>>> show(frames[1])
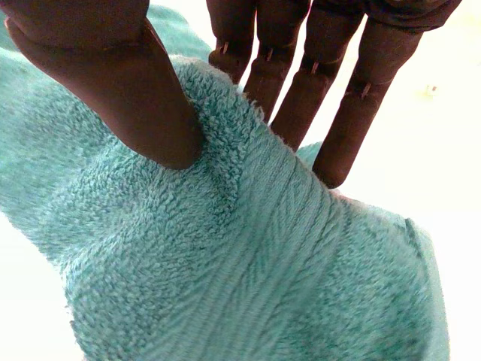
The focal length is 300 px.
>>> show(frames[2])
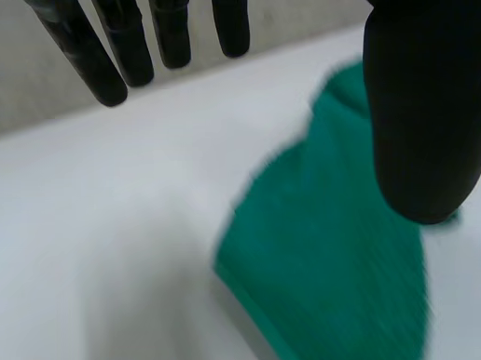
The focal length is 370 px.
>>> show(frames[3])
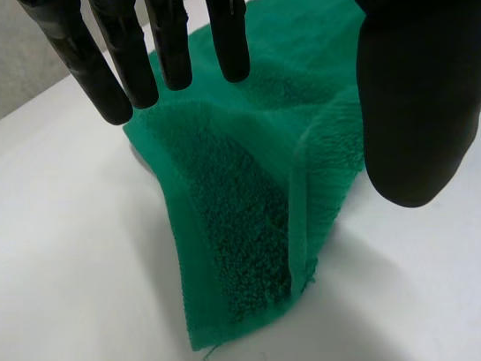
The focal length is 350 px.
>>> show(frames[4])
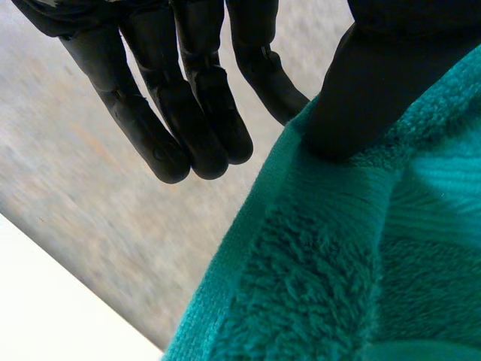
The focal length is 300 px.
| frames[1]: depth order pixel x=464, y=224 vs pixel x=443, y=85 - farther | pixel x=443, y=85 |
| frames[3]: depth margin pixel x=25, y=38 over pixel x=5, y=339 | 29.8 cm |
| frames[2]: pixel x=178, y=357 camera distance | 26.8 cm |
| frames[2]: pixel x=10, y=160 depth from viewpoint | 49.2 cm |
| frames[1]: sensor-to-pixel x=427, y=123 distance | 48.6 cm |
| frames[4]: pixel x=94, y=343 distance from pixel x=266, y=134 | 51.1 cm |
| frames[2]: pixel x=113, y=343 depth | 27.5 cm |
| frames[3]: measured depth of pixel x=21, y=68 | 52.7 cm |
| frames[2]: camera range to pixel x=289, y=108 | 51.7 cm |
